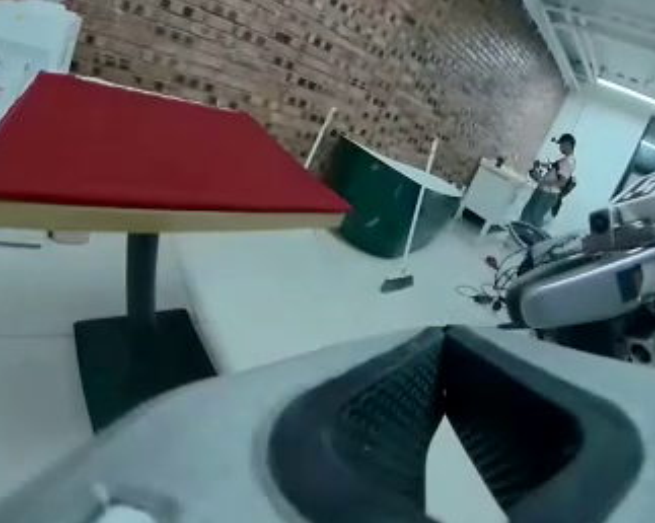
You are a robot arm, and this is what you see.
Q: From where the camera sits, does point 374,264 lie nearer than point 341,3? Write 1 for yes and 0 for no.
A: 0
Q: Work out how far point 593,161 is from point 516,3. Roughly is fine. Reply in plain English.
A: I get 2.9 m.
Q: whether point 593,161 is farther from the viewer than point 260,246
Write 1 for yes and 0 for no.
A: 1
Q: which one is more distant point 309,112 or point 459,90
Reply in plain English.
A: Point 459,90 is more distant.
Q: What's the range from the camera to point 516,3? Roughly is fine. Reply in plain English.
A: The camera is 1.8 m from point 516,3.
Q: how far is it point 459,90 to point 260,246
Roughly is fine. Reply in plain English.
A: Close to 2.1 m.
